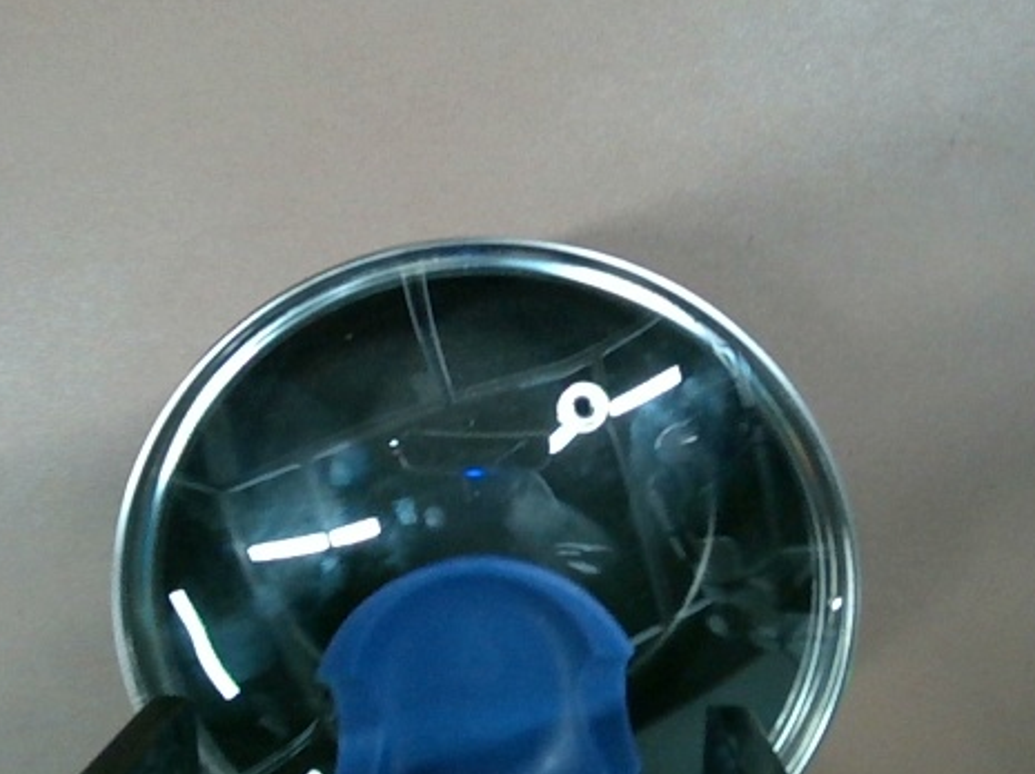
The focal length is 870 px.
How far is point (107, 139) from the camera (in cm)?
26.2
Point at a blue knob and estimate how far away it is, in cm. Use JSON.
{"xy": [479, 712], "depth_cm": 15.3}
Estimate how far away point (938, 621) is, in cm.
28.9
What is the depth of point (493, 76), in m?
0.259
